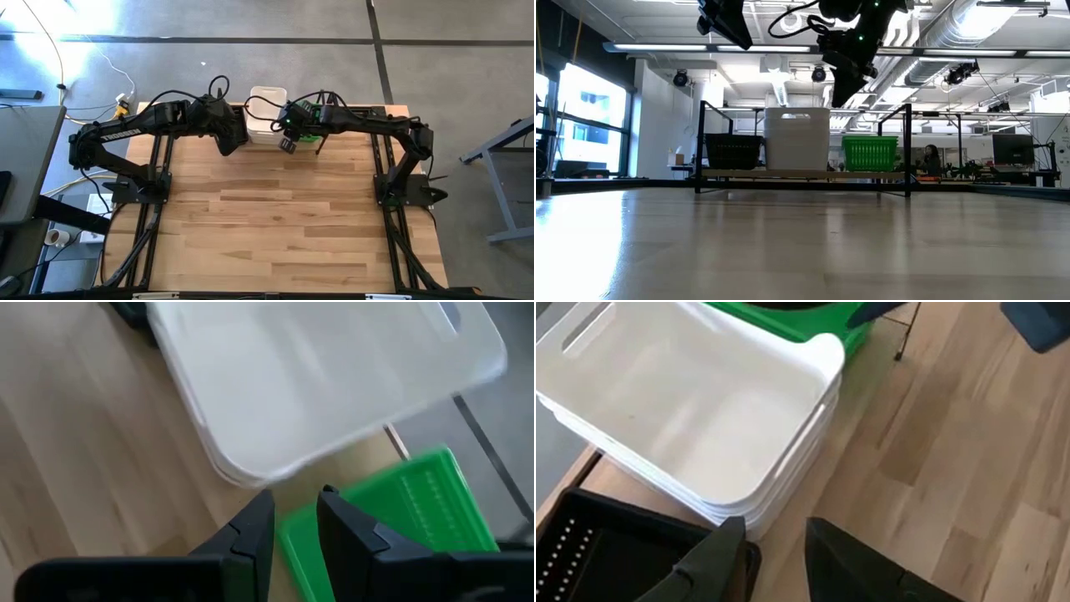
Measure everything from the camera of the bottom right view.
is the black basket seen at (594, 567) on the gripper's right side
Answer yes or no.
No.
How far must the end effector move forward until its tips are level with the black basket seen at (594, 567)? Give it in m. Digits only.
0.201
